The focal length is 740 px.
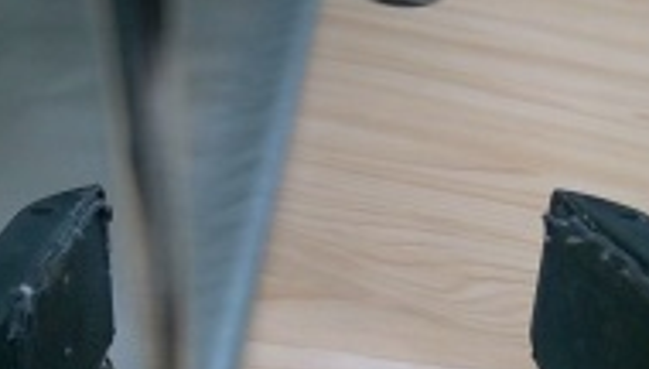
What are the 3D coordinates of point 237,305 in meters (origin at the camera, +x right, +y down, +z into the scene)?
(-0.029, 0.039, 0.238)

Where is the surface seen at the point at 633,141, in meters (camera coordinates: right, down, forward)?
(0.131, -0.018, 0.330)

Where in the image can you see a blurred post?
(138, 148)

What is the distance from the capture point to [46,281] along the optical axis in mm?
76

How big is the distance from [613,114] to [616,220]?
270 mm

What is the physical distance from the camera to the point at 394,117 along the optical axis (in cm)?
33.1

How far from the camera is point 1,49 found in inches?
13.83

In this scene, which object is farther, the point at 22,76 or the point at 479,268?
the point at 22,76

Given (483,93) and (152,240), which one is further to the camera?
(483,93)

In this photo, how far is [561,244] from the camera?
3.88 inches

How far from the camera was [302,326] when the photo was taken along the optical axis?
0.23 m

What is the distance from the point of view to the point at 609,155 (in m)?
0.32

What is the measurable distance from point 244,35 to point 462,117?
0.393ft

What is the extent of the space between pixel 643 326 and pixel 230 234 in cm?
19.4

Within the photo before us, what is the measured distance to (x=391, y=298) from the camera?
246mm

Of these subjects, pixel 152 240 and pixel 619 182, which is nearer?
pixel 152 240

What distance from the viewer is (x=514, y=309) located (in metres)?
0.25

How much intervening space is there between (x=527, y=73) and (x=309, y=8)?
0.12 meters
